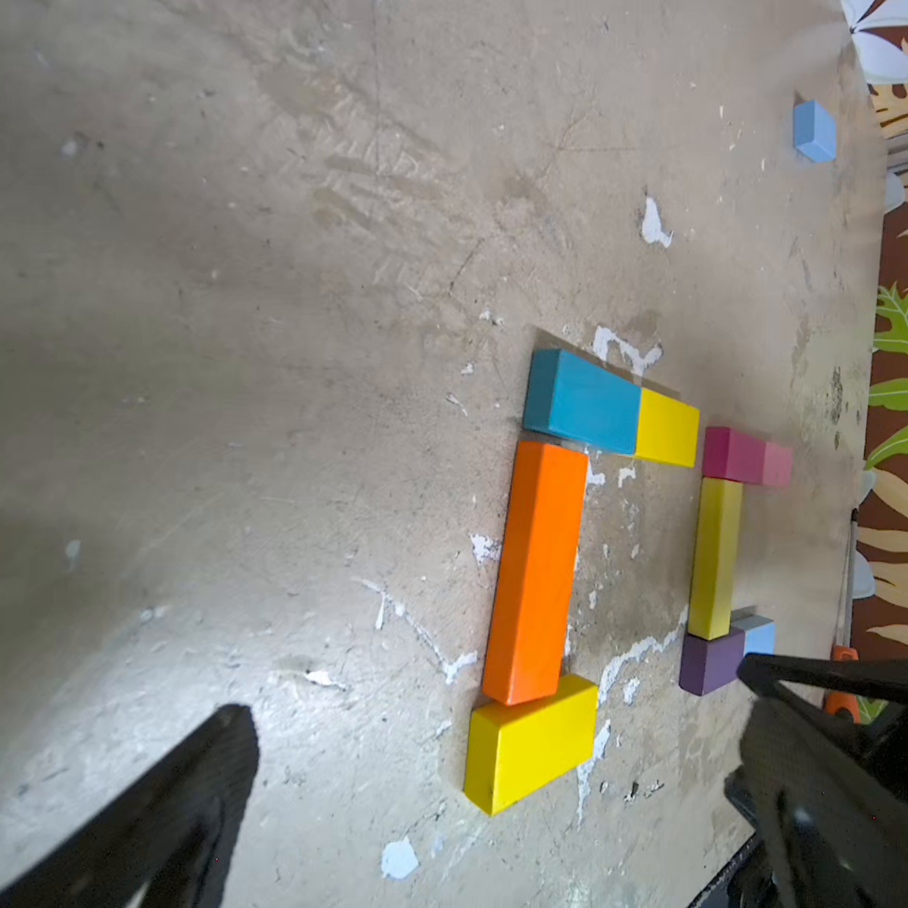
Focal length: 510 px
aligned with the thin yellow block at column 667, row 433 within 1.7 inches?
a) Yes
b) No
b) No
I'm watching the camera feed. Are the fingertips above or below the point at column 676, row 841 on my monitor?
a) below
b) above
b) above
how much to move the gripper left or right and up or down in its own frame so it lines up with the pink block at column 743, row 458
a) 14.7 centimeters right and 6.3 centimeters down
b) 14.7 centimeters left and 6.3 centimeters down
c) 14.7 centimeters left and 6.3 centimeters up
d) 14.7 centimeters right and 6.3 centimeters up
a) 14.7 centimeters right and 6.3 centimeters down
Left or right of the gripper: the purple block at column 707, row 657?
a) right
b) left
a) right
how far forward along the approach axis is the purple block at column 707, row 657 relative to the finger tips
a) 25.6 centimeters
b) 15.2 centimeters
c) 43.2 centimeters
b) 15.2 centimeters
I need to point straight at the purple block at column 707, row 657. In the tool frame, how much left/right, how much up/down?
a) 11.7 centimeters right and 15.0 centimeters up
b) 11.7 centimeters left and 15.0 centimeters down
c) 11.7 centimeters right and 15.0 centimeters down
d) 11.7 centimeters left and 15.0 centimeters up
c) 11.7 centimeters right and 15.0 centimeters down
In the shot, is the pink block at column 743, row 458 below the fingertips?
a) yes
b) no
b) no
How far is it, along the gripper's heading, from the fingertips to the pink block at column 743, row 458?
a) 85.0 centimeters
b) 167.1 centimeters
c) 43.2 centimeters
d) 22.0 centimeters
d) 22.0 centimeters
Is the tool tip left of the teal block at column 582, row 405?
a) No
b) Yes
b) Yes
